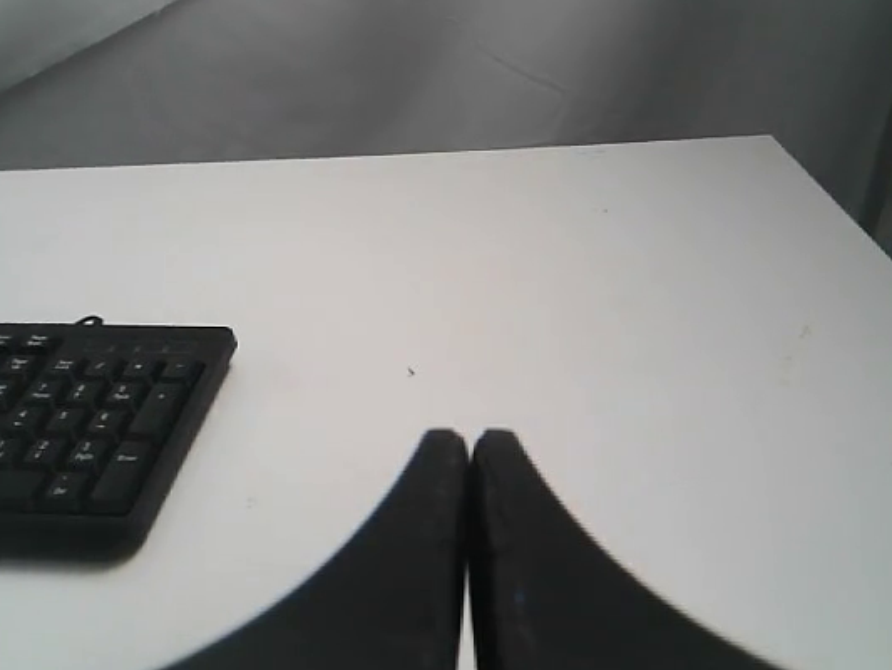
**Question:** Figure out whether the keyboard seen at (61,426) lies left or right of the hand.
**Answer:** Left

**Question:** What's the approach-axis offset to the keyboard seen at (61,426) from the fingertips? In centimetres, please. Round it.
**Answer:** 23 centimeters

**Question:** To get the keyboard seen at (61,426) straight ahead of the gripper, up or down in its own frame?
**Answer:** Down

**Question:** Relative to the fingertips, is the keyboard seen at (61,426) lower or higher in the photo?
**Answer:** Higher

